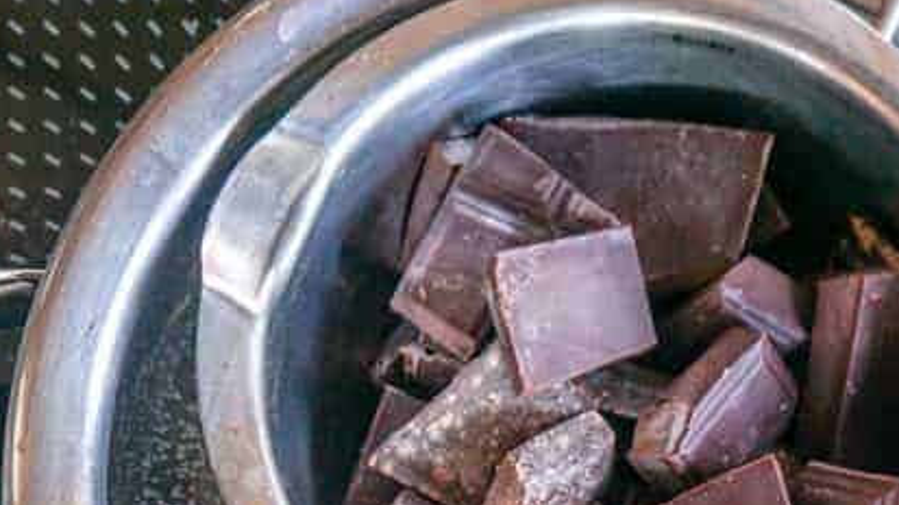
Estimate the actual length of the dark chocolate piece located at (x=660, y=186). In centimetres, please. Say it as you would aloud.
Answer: Four centimetres
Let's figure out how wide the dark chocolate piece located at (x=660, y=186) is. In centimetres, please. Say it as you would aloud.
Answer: Three centimetres
